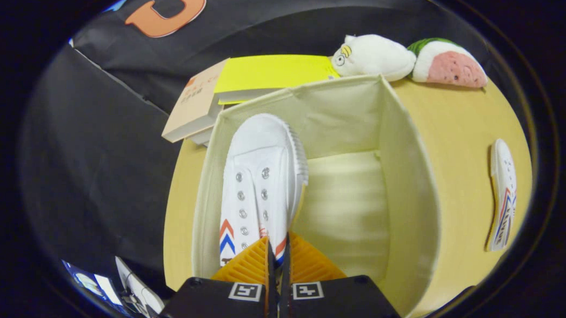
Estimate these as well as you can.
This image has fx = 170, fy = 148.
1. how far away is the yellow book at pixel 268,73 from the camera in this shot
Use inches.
About 13 inches.
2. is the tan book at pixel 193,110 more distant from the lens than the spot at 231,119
Yes.
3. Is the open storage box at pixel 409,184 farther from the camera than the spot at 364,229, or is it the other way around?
The spot at 364,229.
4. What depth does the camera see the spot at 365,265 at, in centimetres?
About 18 centimetres.
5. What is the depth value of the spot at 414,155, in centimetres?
About 11 centimetres.
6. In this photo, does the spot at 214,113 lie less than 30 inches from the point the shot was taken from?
Yes.
